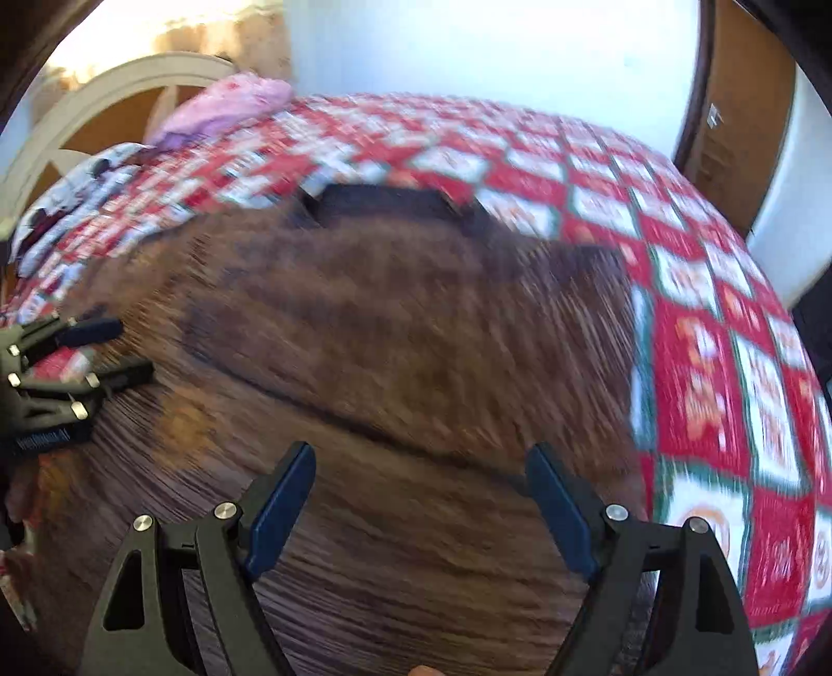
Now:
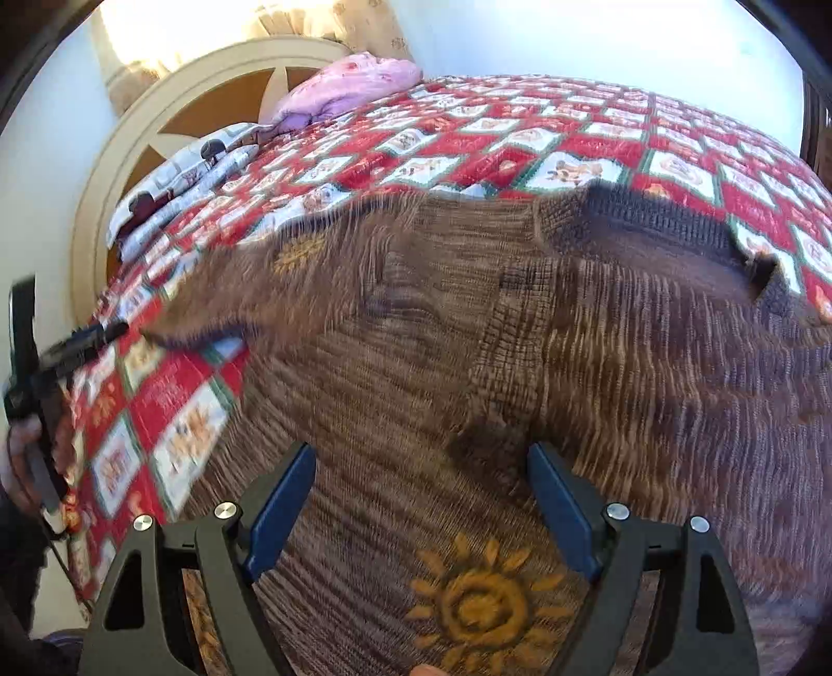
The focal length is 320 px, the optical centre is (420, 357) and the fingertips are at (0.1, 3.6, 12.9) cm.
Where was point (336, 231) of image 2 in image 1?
[187, 244]
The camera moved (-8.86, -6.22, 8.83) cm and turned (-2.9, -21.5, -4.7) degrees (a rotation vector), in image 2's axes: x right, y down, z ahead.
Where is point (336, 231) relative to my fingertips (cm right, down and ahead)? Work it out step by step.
Match in image 1: (187, 244)
Lens distortion: too large to triangulate
Depth ~ 24.1 cm
Right of the camera ~ -6.9 cm
Down from the camera ~ -10.4 cm
From the fingertips = (right, down, depth) - fingertips = (-6.9, -10.4, 24.1) - (0.1, 3.6, 12.9) = (-7.0, -14.0, 11.2) cm
Is that point where the fingertips would close? no
